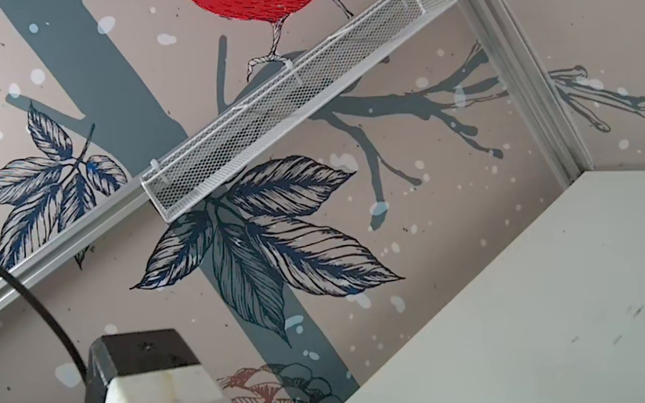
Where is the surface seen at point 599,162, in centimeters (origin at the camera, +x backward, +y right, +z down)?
(-82.7, 41.0, -5.7)

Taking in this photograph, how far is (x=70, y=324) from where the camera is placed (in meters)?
0.638

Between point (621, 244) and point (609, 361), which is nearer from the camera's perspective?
point (609, 361)

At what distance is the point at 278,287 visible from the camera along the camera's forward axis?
72.6 cm

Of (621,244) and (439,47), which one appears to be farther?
(439,47)

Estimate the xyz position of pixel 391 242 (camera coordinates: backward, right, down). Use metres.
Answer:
(-0.781, 0.097, 0.055)

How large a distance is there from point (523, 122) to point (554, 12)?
0.168m

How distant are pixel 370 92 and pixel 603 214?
330 millimetres

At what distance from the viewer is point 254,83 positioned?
2.318 feet

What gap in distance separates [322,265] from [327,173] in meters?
0.122

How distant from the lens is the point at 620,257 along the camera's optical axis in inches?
24.15

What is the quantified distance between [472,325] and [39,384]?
1.751 ft

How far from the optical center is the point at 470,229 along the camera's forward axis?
32.40 inches

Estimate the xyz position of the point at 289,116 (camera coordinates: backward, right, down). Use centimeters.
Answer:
(-65.3, -4.4, -10.0)

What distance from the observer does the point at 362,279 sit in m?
0.768

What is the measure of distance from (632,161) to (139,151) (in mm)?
677

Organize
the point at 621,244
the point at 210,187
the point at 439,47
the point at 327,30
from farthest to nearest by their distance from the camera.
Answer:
the point at 439,47, the point at 327,30, the point at 621,244, the point at 210,187

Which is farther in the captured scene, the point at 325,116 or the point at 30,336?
the point at 325,116

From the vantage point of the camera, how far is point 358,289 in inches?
30.17

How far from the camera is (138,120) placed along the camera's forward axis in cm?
65.8

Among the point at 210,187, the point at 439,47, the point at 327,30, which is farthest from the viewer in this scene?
the point at 439,47

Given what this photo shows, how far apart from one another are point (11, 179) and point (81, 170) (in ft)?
0.267

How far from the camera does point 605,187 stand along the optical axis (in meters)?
0.742
